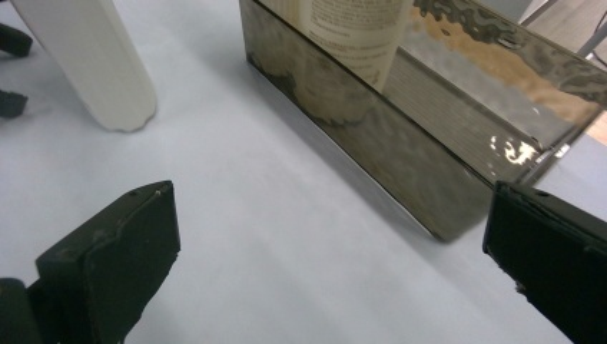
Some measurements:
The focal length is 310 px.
distance from camera to the spot at pixel [538, 182], in centimetres?
Answer:
Depth: 25.6 cm.
The spot at pixel [527, 225] is less than 4 cm from camera, true?
Answer:
no
what depth is the spot at pixel [470, 209] at
Answer in centimetres.
Answer:
Close to 17.9 cm.
Distance from camera: which is greater, the spot at pixel [135, 178] or the spot at pixel [488, 126]?
Answer:
My answer is the spot at pixel [488, 126].
Let me know the depth of the spot at pixel [30, 230]. Answer in centimetres.
Answer:
The depth is 21.4 cm.
what depth is the spot at pixel [295, 326] at
Answer in centimetres.
Answer:
The depth is 19.1 cm.
Find the real distance, not the image one, between the spot at pixel [135, 178] and the spot at pixel [30, 230]. Answer in centimetres.
Answer:
approx 7.4 cm
